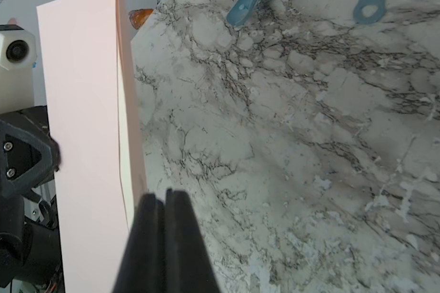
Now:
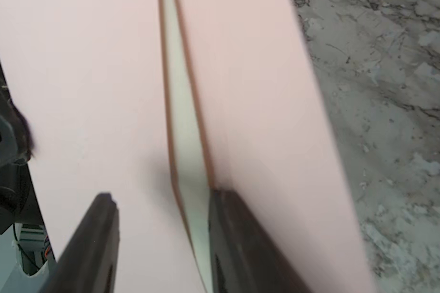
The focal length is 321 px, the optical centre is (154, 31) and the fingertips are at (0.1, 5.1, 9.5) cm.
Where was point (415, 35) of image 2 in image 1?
[314, 94]
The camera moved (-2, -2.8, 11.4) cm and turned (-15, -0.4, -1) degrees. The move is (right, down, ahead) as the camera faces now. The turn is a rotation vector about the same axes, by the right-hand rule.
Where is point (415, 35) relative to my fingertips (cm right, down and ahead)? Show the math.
Match in image 1: (314, 94)
Lens distortion: small
Corrected for the turn = (314, 94) rotated by (15, 0.4, 1) degrees = (314, 12)
Parallax in x = 314 - 415 = -101 px
Pixels from centre = 314 - 154 = 160 px
Depth = (focal length * move right - pixels from centre * move ahead) / parallax = (321 * (-2) - 160 * 11.4) / (-101) = (-642 - 1824) / (-101) = -2466 / (-101) = 24.4 cm
Right of the camera = (x - centre x) * depth / focal length = (415 - 154) * 24.4 / 321 = 19.8 cm
Down from the camera = (y - centre y) * depth / focal length = (35 - 31) * 24.4 / 321 = 0.3 cm
From the fingertips = (right, down, depth) - fingertips = (19.8, 0.3, 24.4) - (0.1, 5.1, 9.5) = (19.7, -4.8, 14.9) cm
Between the fingers? no
